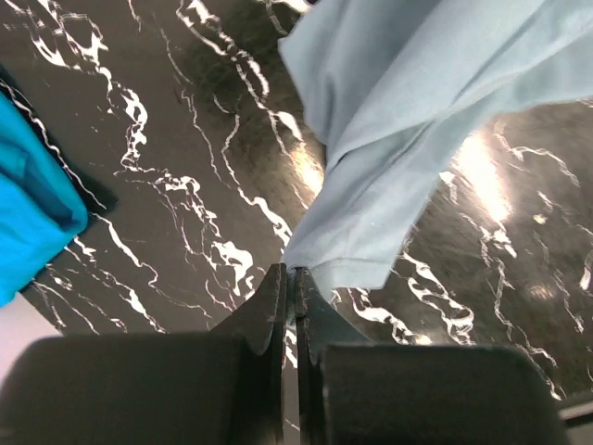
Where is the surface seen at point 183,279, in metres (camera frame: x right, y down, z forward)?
(-0.110, 0.052, 0.349)

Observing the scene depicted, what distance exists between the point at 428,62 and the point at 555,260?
208 mm

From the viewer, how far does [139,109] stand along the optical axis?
28.7 cm

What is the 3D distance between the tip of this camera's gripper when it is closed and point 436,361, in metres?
0.118

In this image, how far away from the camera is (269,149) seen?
288 mm

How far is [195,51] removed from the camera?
0.868 ft

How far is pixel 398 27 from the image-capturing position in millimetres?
236

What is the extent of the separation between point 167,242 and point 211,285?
5.8 centimetres

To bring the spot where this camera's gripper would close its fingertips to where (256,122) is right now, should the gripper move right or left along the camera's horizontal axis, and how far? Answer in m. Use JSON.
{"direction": "left", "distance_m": 0.030}

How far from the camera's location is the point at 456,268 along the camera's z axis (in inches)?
12.19

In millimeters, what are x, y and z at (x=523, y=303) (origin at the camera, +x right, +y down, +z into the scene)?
(199, 69, 316)

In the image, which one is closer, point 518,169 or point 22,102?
point 518,169

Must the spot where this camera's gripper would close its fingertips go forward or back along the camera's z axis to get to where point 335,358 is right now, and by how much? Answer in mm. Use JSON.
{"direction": "back", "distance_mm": 113}

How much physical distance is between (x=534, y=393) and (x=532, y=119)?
0.930 feet

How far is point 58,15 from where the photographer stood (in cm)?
26.6

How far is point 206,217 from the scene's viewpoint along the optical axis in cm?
31.9

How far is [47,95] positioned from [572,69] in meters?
0.387

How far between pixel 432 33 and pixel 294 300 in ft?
0.564

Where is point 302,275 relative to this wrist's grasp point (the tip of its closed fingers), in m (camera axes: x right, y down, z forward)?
(0.004, -0.002, -0.023)

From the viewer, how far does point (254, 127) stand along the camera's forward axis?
28.2cm

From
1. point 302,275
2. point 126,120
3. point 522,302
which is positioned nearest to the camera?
point 302,275

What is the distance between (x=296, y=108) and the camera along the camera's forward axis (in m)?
0.273

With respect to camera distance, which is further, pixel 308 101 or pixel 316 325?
pixel 308 101

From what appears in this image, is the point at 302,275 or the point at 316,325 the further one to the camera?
the point at 302,275

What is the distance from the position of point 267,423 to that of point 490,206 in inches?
10.90

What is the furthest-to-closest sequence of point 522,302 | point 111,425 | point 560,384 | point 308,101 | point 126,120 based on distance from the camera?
point 560,384 → point 522,302 → point 126,120 → point 308,101 → point 111,425

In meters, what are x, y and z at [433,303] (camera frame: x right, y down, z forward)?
(0.123, 0.071, 0.327)
